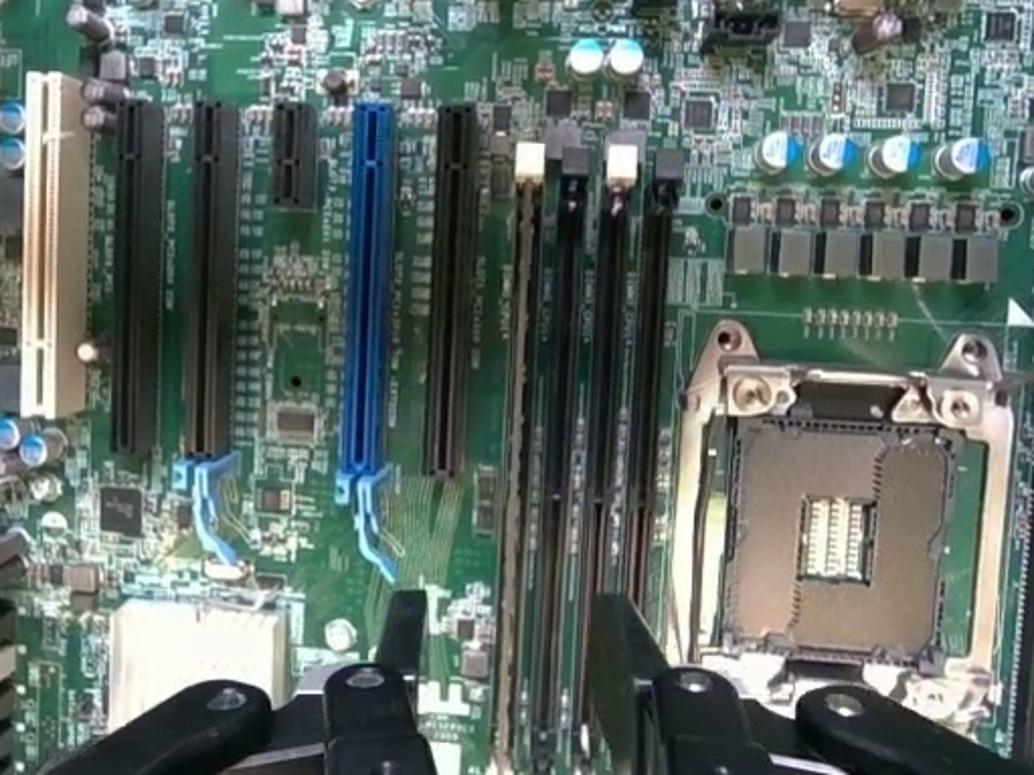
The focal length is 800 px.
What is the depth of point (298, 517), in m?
0.209
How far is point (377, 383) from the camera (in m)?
0.198
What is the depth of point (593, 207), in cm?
19.5
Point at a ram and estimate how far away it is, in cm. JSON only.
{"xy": [517, 468], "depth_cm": 19.9}
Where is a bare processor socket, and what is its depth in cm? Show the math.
Pixel: (844, 529)
Edges: (677, 505), (1005, 535)
Span in the image = sqrt((1005 - 677)^2 + (535 - 505)^2) = 329 px
True span ≈ 7.8 cm
Distance from the camera = focal length * true span / span in the image = 800 * 7.8 / 329 = 19.0 cm
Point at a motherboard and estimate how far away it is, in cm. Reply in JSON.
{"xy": [310, 347], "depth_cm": 20.6}
